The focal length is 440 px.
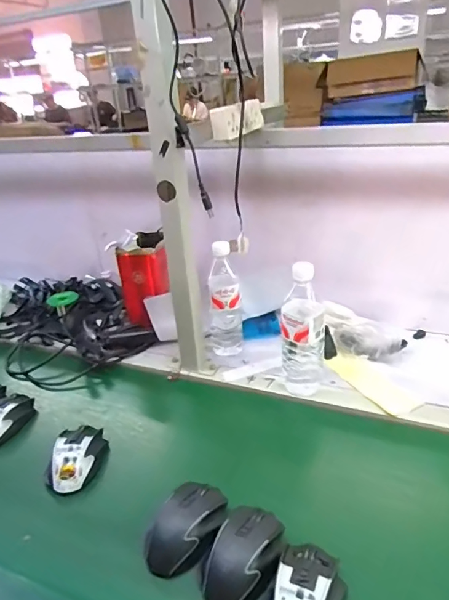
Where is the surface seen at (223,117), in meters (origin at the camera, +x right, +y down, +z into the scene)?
(-0.001, -0.294, 0.709)

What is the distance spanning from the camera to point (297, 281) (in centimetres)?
68.2

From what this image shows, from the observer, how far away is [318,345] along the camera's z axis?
717 millimetres

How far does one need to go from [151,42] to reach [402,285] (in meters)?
0.65

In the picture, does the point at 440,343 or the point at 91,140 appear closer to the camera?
the point at 440,343

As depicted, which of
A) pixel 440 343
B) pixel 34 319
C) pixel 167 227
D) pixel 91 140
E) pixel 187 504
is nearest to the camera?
pixel 187 504

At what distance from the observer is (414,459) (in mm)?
750

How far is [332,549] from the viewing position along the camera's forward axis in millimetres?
761

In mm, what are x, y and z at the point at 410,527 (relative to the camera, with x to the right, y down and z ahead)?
(314, 382, 741)

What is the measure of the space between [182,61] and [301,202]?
1.262ft

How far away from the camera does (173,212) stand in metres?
0.70

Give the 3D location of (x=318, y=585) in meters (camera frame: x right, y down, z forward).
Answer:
(0.094, 0.283, 0.435)

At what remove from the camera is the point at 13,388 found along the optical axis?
835mm

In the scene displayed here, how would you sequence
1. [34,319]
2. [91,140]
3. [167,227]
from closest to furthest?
[167,227] < [34,319] < [91,140]

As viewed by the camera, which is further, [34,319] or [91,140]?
[91,140]

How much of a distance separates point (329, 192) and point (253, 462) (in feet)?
1.84

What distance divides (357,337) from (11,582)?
2.142ft

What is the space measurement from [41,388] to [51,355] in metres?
0.08

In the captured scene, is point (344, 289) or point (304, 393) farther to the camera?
point (344, 289)

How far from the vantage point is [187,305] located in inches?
30.66

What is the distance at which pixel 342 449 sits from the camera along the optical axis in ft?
2.64

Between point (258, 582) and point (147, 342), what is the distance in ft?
1.81

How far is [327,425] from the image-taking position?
0.82 m
